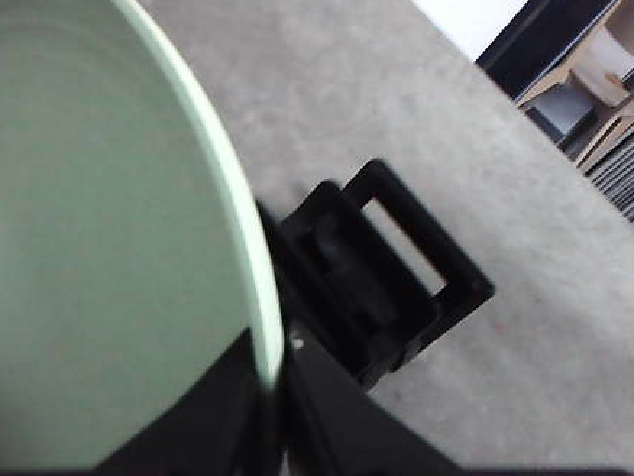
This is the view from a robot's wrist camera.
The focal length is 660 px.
(1) Is point [430, 180] set back farther from the camera than point [123, 239]? True or false?
Solution: true
(2) Estimate depth: point [395, 300].
Solution: 41.4 cm
(3) Determine whether point [267, 236] or point [489, 442] is closer to the camera.
Solution: point [267, 236]
(4) Under 59 cm from the camera, point [366, 178]? True or false?
Solution: true
(5) How distant is point [489, 442] from point [430, 180]?
Solution: 28.1 cm
(6) Estimate, in the real 3D scene, the distance from point [395, 300] to point [462, 2].
Solution: 104.1 cm
(7) Determine whether point [462, 2] is positioned at a distance of less than 300 cm from the camera. True or false?
Solution: true
